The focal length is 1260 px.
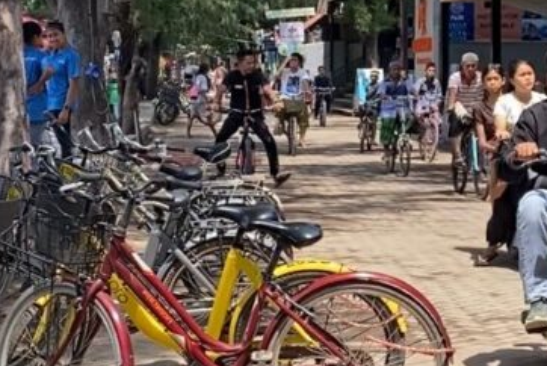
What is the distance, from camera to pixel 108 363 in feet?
17.3

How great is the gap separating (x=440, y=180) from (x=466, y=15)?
65.5 ft

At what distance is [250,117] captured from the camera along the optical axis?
1523 centimetres

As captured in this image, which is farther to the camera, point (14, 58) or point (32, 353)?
point (14, 58)

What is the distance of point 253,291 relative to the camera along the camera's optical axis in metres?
5.36

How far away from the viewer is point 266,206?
5.61 metres

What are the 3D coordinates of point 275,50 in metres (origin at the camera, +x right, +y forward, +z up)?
(0.12, 66.83, 7.03)

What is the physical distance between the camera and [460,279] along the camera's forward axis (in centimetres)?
962

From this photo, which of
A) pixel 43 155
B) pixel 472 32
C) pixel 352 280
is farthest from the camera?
pixel 472 32

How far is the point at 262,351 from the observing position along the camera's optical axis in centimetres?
523

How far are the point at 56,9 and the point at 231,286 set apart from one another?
43.8ft

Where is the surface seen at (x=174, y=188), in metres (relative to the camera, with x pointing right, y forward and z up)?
(-0.47, 6.10, -0.03)

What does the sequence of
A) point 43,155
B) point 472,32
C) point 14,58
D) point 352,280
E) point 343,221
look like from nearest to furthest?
point 352,280 < point 43,155 < point 14,58 < point 343,221 < point 472,32

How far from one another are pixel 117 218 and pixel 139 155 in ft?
5.79

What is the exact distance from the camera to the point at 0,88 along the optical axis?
1046 cm

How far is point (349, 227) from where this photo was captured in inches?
501

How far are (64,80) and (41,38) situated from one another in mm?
777

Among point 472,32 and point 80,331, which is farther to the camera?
point 472,32

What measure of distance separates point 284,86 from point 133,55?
145 inches

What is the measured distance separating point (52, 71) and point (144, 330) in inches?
259

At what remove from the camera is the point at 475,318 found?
26.8 ft

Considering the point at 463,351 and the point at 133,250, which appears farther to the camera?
the point at 463,351

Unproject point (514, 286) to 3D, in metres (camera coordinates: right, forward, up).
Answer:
(1.79, 9.27, -0.77)
